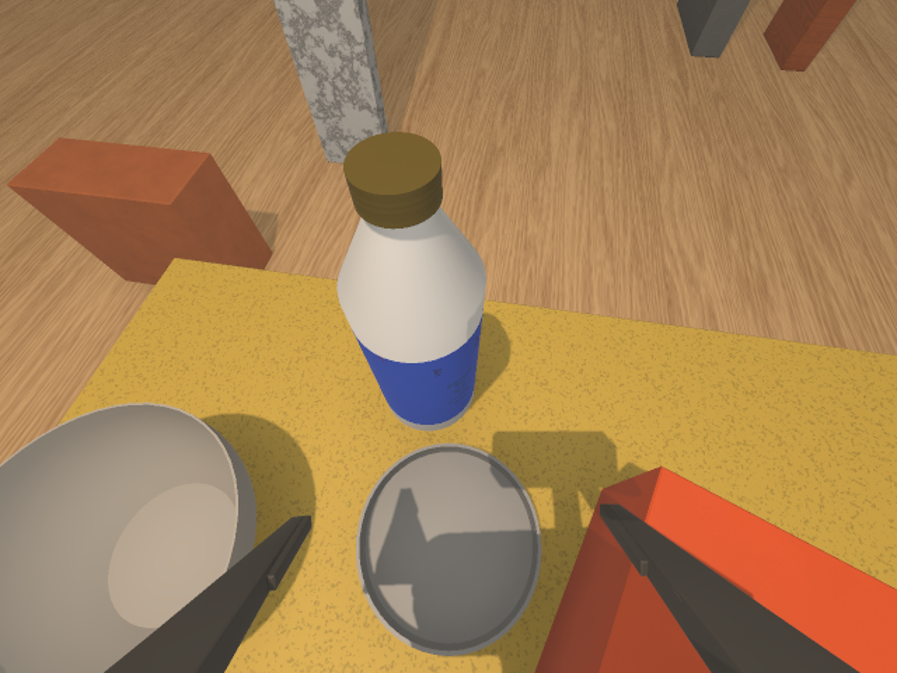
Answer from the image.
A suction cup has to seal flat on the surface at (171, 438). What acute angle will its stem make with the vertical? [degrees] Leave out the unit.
63
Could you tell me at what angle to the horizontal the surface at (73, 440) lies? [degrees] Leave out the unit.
81
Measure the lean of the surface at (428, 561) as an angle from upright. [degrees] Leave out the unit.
90
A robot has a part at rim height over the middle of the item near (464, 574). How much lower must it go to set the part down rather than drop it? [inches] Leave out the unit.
0.6
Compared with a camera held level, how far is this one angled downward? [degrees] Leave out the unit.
61
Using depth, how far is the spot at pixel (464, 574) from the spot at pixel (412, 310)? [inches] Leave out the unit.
6.6
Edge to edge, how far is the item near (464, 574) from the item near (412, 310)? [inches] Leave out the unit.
0.5
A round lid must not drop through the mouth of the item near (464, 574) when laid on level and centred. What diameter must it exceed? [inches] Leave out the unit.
4.0
